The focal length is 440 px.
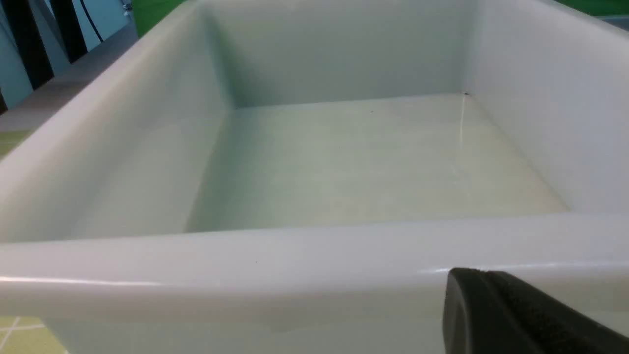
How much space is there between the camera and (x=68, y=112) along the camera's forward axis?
27.5cm

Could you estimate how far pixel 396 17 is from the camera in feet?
1.84

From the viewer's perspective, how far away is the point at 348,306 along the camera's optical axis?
5.72 inches

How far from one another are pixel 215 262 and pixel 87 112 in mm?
179

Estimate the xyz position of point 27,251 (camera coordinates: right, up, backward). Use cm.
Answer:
(-10.7, -2.6, -16.5)

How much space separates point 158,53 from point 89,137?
15.2cm

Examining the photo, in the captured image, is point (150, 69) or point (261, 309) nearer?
point (261, 309)

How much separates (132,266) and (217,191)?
0.29 metres

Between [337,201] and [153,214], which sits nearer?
[153,214]

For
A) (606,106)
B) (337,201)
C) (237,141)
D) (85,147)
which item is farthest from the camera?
(237,141)

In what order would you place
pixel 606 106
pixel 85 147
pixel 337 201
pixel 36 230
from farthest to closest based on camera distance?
pixel 337 201 → pixel 606 106 → pixel 85 147 → pixel 36 230

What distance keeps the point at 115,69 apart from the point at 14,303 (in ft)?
0.78

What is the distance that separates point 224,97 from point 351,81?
173 mm

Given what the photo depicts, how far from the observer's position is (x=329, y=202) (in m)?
0.41

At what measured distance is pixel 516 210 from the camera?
1.270 feet

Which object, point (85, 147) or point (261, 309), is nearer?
point (261, 309)

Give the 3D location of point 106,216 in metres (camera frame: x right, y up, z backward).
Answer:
(-0.131, -0.021, -0.279)

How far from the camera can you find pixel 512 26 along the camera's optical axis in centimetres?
49.1

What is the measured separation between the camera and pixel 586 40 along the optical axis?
362 mm

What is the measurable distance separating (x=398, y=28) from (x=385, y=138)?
0.516 ft

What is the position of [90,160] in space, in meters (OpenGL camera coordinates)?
(-0.136, 0.013, -0.268)

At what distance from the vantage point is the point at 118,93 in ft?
1.03

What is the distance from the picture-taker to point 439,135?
510 mm
